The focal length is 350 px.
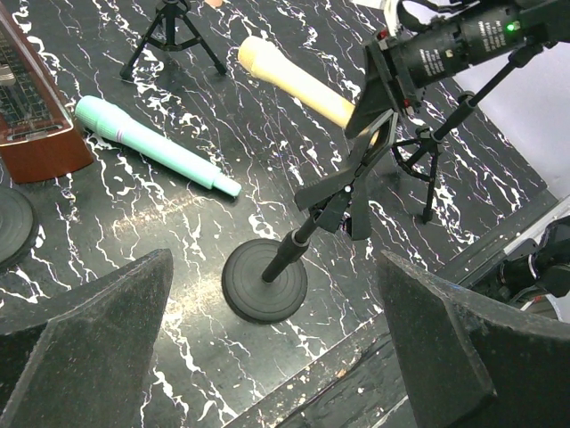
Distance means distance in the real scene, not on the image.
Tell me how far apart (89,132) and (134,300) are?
44.5cm

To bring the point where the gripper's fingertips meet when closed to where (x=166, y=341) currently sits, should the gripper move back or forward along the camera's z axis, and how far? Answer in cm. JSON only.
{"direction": "forward", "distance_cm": 24.1}

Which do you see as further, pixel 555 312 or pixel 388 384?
pixel 555 312

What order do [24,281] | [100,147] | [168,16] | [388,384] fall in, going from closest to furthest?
[24,281] → [388,384] → [100,147] → [168,16]

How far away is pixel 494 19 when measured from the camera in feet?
1.065

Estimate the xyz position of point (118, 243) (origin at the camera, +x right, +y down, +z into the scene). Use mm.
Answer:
(-195, 33, 423)

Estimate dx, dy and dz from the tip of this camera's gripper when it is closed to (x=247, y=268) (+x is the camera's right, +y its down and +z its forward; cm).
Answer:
(-3.7, 4.6, 28.4)

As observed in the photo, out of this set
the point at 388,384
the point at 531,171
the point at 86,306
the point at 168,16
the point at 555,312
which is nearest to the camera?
the point at 86,306

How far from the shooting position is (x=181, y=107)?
53.3 centimetres

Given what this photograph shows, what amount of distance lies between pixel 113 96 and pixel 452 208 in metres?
0.568

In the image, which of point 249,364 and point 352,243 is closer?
point 249,364

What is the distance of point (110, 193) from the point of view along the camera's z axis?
1.465ft

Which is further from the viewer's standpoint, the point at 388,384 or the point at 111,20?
the point at 111,20

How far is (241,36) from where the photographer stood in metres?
0.635

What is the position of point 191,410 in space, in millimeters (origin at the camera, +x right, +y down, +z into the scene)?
(-92, 206, 369)

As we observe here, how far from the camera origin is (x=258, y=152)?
53.4 cm

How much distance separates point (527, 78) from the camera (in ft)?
2.157

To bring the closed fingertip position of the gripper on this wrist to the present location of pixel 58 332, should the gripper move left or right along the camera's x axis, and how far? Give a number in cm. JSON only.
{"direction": "left", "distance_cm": 4.4}

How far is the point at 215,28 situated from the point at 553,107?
2.109ft

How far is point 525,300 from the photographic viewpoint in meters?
0.532

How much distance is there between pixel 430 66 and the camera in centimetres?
36.7

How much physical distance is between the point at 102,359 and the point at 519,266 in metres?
0.587

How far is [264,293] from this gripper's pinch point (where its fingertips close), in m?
0.286

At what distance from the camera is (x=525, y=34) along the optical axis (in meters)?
0.317

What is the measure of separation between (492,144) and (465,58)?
410 mm

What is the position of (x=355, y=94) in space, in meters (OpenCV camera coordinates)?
(0.143, -0.226, 0.645)

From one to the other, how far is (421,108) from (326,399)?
1.807 ft
